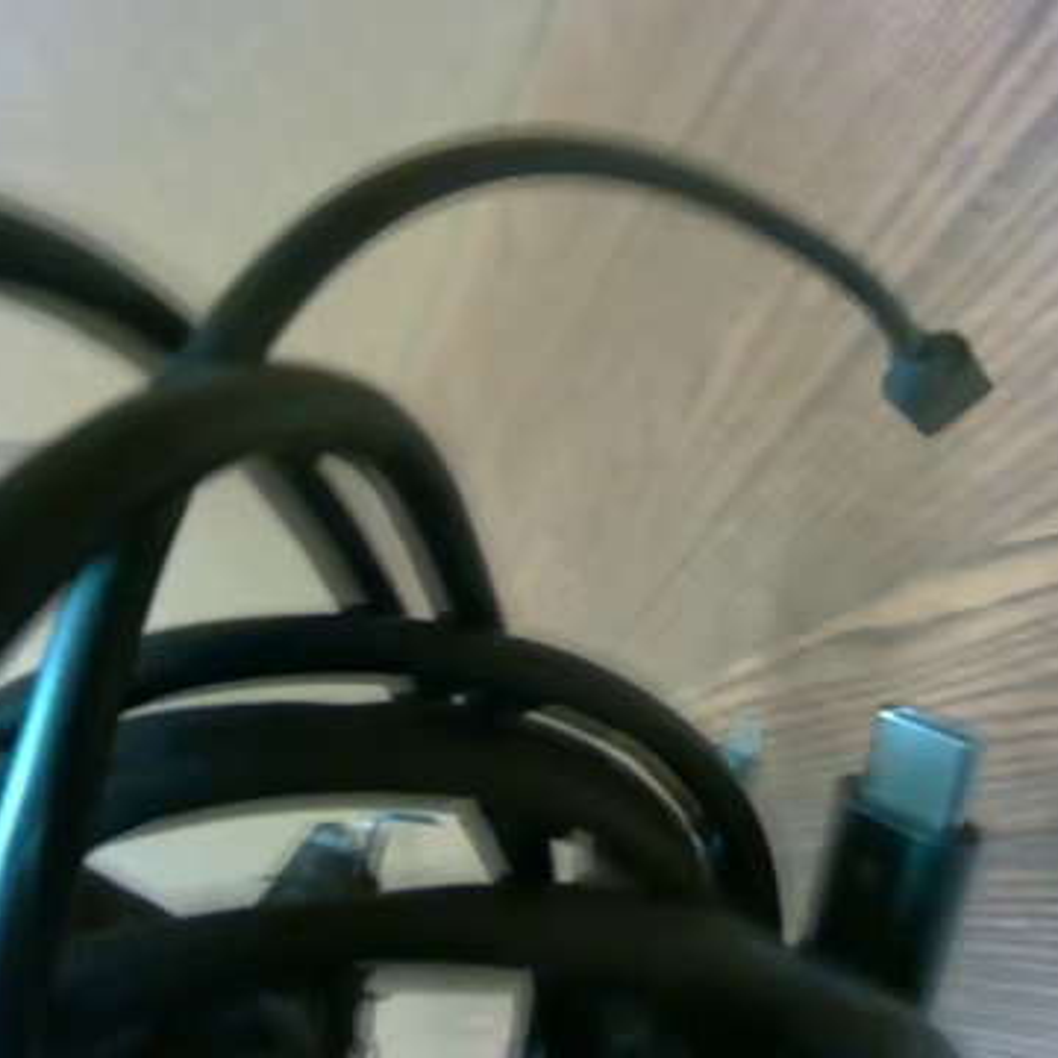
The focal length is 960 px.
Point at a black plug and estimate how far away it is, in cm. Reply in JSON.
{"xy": [936, 377], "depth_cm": 26.0}
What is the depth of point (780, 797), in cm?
35.5
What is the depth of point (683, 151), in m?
0.39
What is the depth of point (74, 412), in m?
0.86
